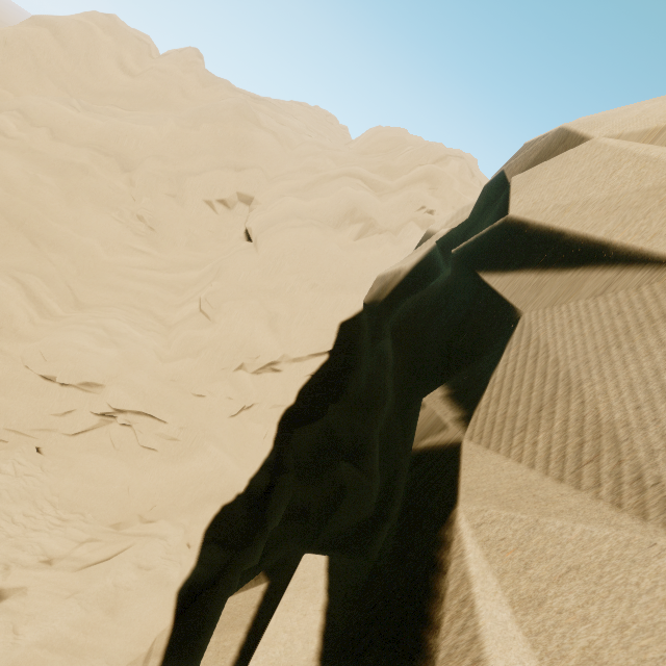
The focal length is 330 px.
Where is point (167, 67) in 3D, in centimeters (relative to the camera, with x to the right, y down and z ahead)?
(-745, -1193, 1495)

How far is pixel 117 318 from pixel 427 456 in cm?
1171

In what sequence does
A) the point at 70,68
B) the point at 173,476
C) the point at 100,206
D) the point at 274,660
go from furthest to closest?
the point at 70,68 → the point at 100,206 → the point at 173,476 → the point at 274,660

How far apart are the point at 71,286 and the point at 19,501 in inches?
254

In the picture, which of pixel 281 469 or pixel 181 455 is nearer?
pixel 181 455

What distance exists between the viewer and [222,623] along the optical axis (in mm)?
2236

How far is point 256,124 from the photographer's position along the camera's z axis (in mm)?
13617

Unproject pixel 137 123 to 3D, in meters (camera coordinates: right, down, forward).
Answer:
(-7.72, -8.29, 13.17)

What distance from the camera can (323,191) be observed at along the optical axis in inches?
476

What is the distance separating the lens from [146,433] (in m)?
10.2

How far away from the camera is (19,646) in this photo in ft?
21.7

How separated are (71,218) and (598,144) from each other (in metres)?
14.6

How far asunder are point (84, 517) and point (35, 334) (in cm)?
560

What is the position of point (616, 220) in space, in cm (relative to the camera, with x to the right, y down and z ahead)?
(138, -55, 162)

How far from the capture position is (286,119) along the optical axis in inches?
610

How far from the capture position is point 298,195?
39.9 feet

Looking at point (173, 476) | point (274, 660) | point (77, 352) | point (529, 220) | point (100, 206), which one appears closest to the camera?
point (274, 660)

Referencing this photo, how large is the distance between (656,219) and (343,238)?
10.1 metres

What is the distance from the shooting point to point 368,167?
13.2 m

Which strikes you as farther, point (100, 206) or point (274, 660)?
point (100, 206)

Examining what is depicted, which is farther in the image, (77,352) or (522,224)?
(77,352)

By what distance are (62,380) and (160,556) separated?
5.52 meters

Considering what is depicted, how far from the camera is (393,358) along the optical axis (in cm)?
441
